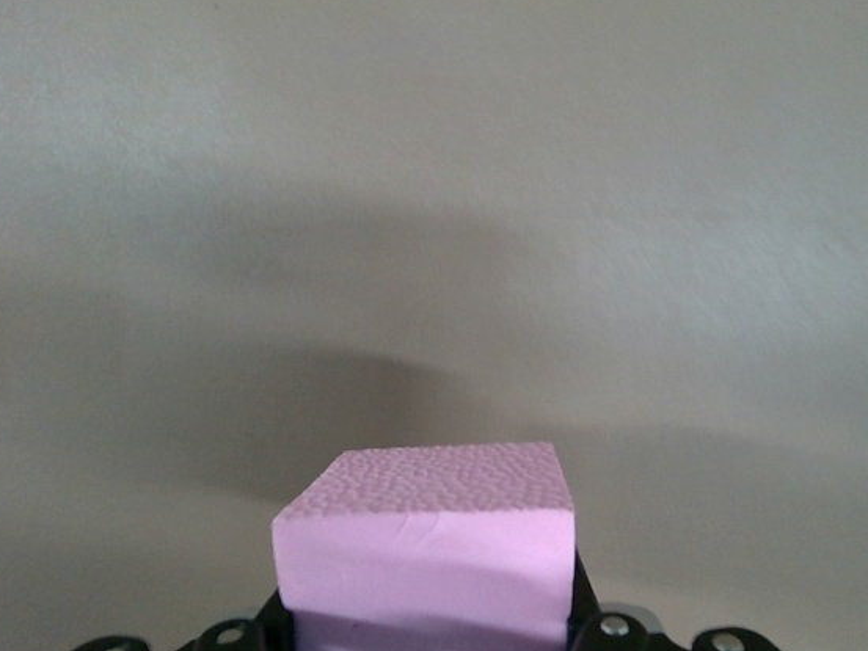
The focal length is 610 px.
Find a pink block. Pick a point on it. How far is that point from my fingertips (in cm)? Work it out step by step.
Where the fingertips would meet: at (442, 565), depth ≈ 16.4 cm
Pink block: at (424, 560), depth ≈ 11.8 cm
Ahead = object depth - fingertip depth = 11.8 - 16.4 = -4.6 cm
Right of the fingertips ≈ -0.1 cm
Down from the fingertips ≈ -1.7 cm
Total distance = √(ahead² + right² + down²) = √((-4.6)² + (-0.1)² + (-1.7)²) = 4.9 cm
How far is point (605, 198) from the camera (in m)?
0.247
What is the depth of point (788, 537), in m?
0.267
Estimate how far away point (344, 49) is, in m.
0.243
